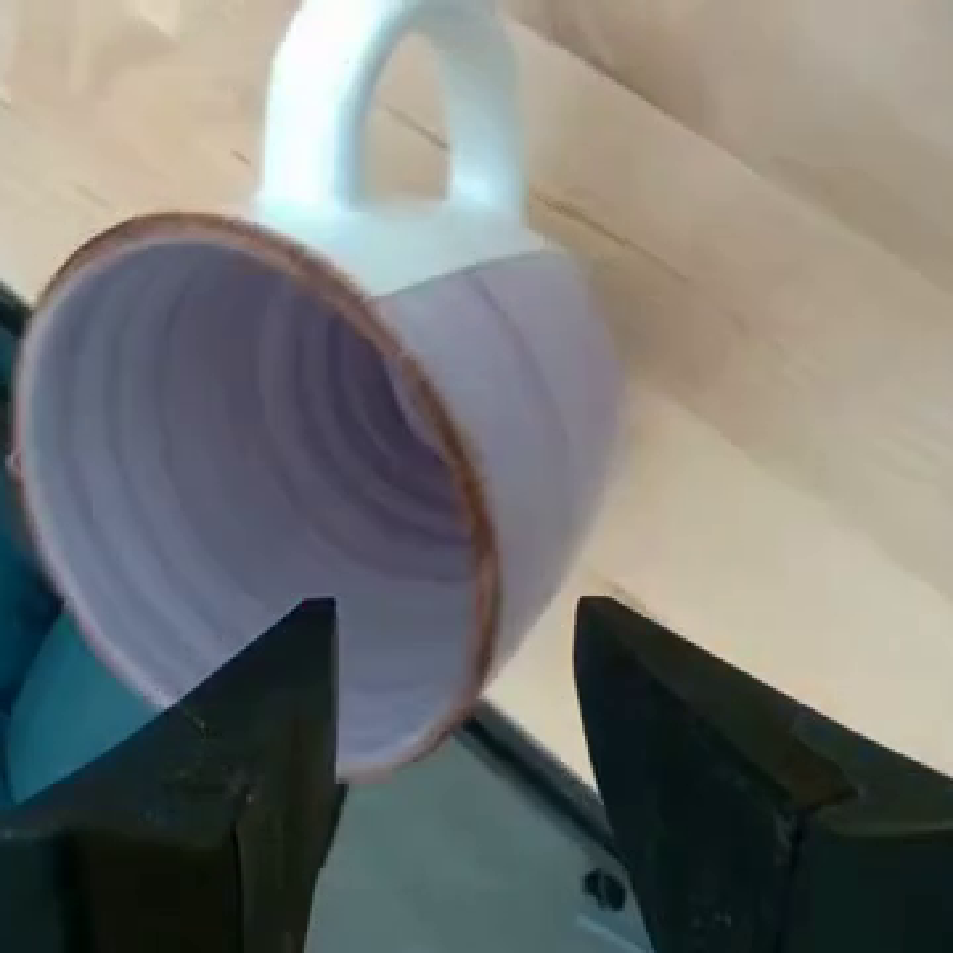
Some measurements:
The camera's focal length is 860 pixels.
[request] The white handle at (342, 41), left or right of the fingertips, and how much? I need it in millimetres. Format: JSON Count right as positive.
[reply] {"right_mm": -16}
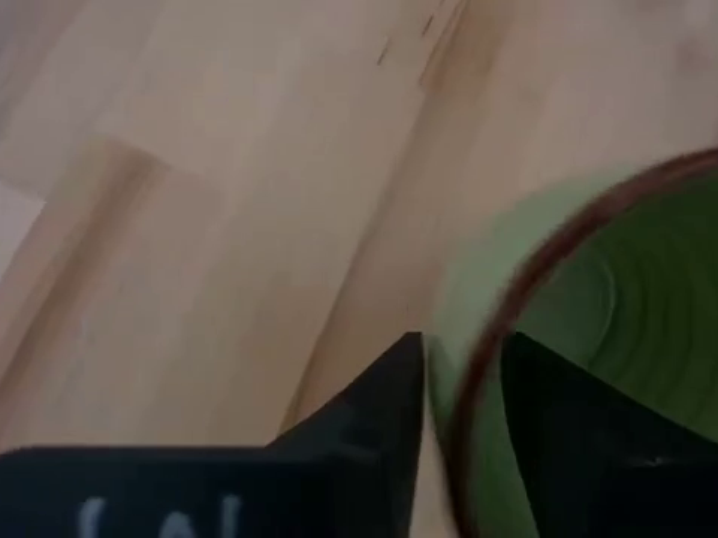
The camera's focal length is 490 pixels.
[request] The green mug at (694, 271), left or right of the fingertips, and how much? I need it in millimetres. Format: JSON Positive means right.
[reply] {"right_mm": 62}
